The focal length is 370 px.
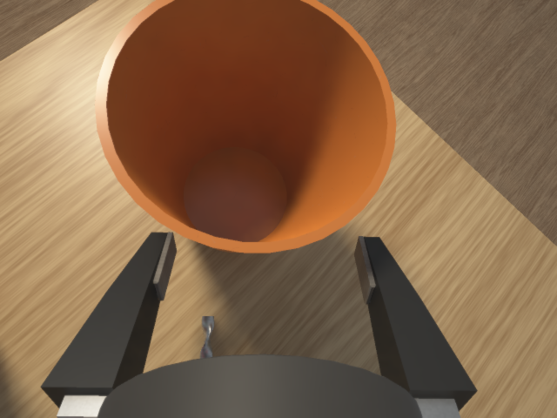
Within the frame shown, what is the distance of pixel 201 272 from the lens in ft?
0.657

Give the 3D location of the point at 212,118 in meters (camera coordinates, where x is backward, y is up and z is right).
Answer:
(-0.185, 0.045, -0.033)

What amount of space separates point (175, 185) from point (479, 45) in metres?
1.628

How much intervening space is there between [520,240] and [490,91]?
55.21 inches

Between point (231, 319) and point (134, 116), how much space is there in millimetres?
116

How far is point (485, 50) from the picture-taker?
4.729 ft

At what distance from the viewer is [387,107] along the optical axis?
12.1cm

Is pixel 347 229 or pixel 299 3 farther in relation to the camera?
pixel 347 229

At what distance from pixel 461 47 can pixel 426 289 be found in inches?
59.34

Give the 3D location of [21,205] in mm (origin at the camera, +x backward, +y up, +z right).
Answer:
(-193, 2, -133)

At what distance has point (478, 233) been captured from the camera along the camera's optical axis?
0.234 m

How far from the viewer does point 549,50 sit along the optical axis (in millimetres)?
1496

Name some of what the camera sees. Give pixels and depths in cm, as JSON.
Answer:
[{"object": "cup", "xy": [245, 120], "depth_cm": 19.3}]

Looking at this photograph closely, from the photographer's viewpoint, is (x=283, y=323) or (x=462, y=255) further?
(x=462, y=255)

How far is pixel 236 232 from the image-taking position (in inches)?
8.05

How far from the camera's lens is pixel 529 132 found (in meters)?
1.380

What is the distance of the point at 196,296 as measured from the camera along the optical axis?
0.197 metres
